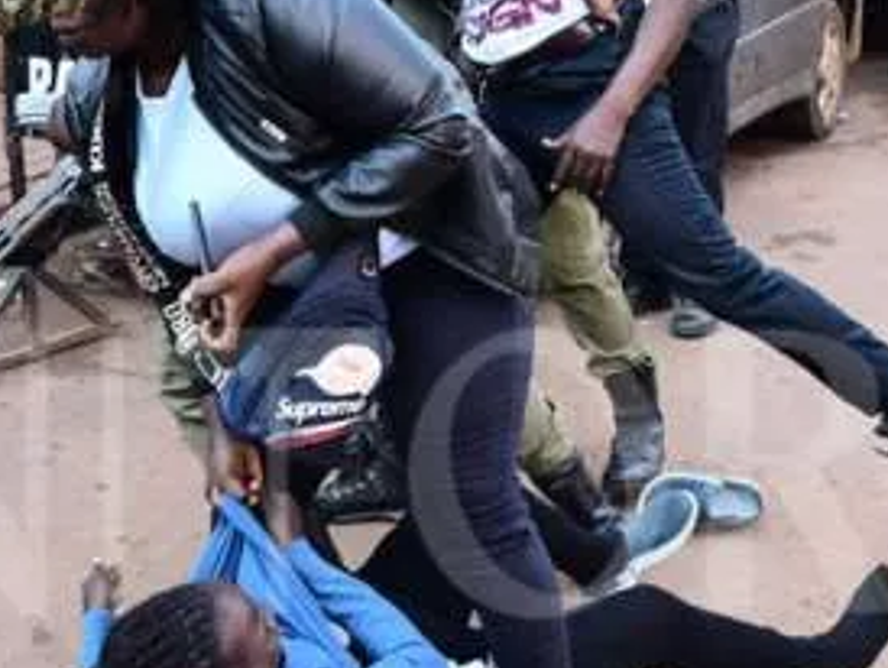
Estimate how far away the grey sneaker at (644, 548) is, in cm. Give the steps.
Edges: (589, 588), (699, 506)
Real span across the view ~ 29.4 cm
Span in pixels = sqrt((699 - 589)**2 + (588 - 506)**2) = 137 px
Focal length ~ 1820 px
Distance = focal length * real span / span in pixels = 1820 * 29.4 / 137 = 390.6 cm
